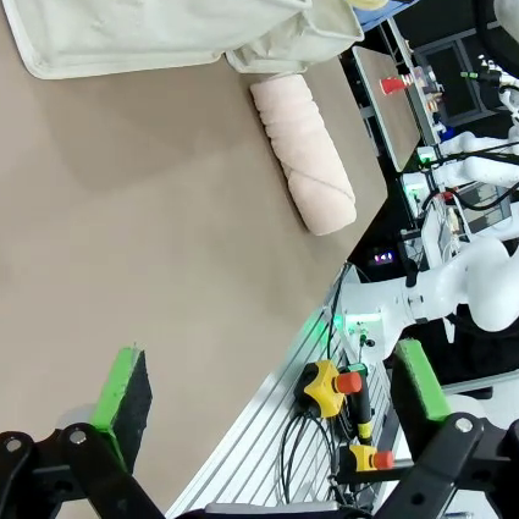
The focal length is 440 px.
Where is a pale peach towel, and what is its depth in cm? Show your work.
Position in the image: (320, 188)
Opposite edges: (276, 78), (337, 230)
Size in pixels = sqrt((337 - 276)**2 + (230 - 78)**2) = 164 px
Real size ~ 20.9 cm
Distance = focal length * real size / size in pixels = 440 * 20.9 / 164 = 56.1 cm
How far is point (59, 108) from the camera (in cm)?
28.8
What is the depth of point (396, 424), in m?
1.105
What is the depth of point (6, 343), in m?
0.216
